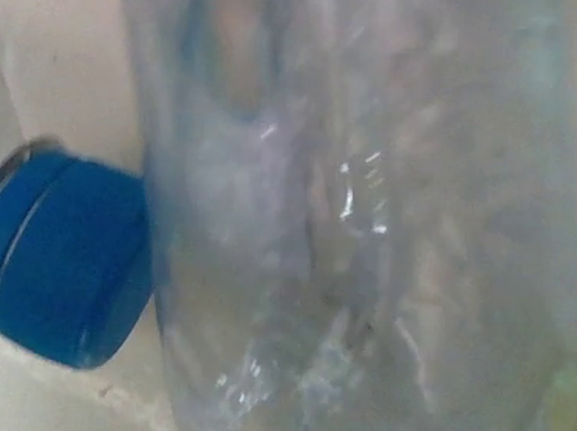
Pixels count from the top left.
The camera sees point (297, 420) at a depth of 113 millimetres.
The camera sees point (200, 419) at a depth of 121 millimetres.
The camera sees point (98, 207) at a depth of 82 millimetres.
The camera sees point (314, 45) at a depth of 103 millimetres.
